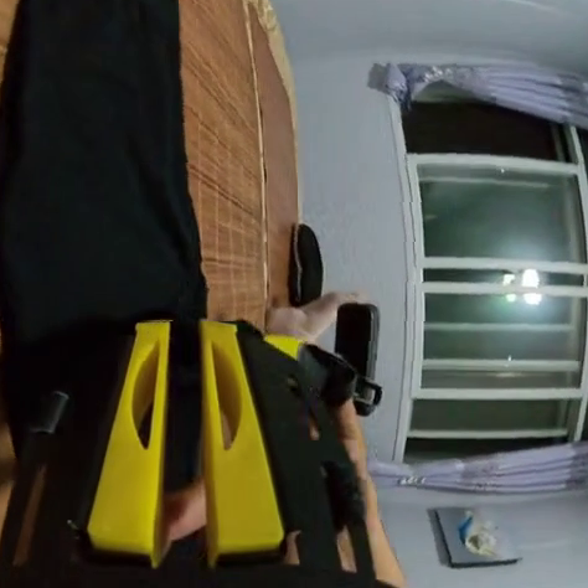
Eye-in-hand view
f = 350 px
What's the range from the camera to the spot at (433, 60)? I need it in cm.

Measured from the camera, the spot at (433, 60) is 209.3 centimeters away.

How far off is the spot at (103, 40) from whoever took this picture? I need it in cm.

The distance between the lens and the spot at (103, 40) is 19.7 centimeters.

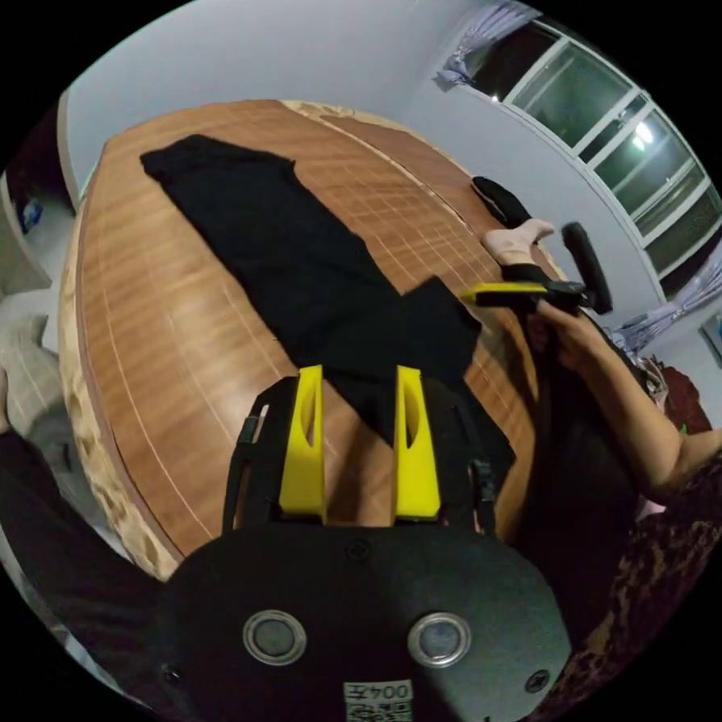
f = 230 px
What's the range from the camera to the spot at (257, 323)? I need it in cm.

Measured from the camera, the spot at (257, 323) is 21.5 centimeters away.

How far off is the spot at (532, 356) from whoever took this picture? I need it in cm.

The distance between the lens and the spot at (532, 356) is 41.3 centimeters.

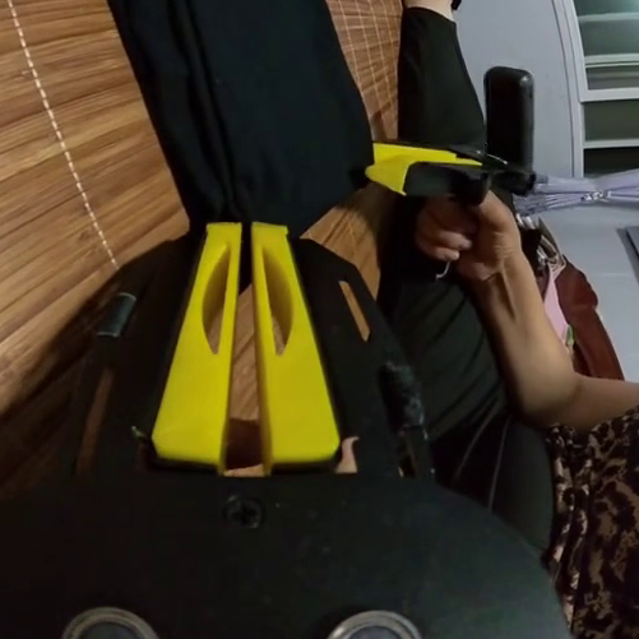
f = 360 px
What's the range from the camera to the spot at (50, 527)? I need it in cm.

Measured from the camera, the spot at (50, 527) is 4.3 centimeters away.

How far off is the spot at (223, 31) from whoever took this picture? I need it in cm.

The distance between the lens and the spot at (223, 31) is 12.5 centimeters.

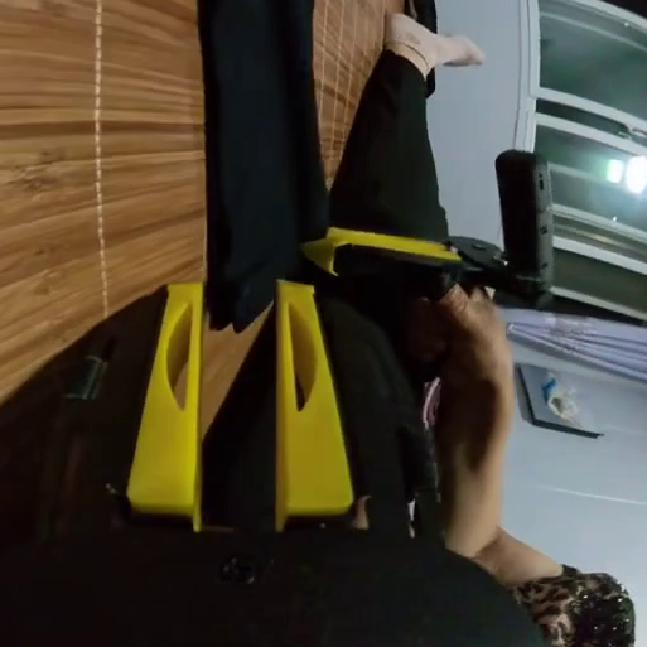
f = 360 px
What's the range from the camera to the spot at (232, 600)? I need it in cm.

Measured from the camera, the spot at (232, 600) is 4.4 centimeters away.

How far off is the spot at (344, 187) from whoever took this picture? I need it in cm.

The distance between the lens and the spot at (344, 187) is 38.8 centimeters.

